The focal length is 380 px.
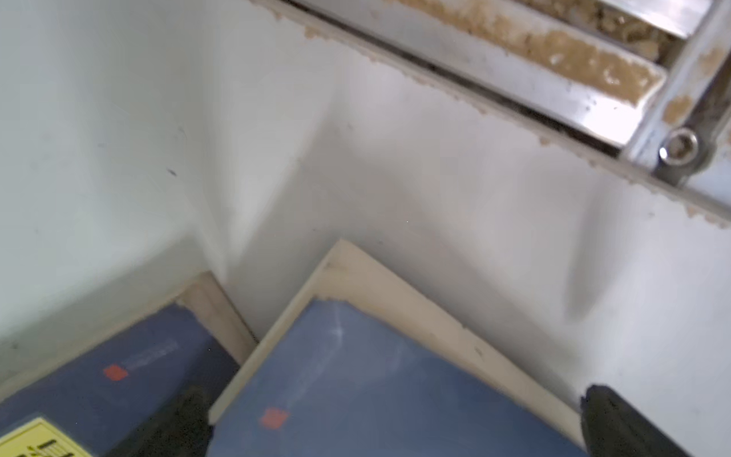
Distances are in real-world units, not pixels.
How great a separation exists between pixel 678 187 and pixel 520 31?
0.199ft

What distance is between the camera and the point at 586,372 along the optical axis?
0.115m

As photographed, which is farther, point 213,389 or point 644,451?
point 213,389

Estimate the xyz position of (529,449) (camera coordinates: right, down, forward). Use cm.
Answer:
(4.7, 5.8, 11.3)

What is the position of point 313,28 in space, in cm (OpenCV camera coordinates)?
(-1.2, -4.6, 9.0)

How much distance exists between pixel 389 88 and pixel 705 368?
0.377 feet

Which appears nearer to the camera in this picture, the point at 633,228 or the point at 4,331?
the point at 633,228

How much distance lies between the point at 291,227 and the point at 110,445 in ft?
0.365

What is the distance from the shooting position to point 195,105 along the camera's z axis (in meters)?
0.106

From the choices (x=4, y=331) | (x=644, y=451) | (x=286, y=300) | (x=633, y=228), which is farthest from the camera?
(x=4, y=331)

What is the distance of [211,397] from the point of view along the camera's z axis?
0.458ft

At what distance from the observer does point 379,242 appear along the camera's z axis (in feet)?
0.366

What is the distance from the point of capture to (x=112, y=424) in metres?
0.152

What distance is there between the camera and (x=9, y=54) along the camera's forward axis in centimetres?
11.1

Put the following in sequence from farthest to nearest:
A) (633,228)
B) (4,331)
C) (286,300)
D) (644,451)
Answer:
(4,331), (286,300), (633,228), (644,451)

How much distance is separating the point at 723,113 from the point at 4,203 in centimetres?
21.6

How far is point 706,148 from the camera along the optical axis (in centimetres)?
9.7

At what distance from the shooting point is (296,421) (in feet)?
0.369

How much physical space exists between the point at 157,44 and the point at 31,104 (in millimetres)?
46

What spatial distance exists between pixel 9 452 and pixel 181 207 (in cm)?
12.6

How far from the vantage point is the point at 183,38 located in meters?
0.099

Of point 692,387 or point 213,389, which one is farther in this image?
point 213,389

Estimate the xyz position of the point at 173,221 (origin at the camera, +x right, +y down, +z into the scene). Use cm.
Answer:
(-5.8, -0.3, 12.3)
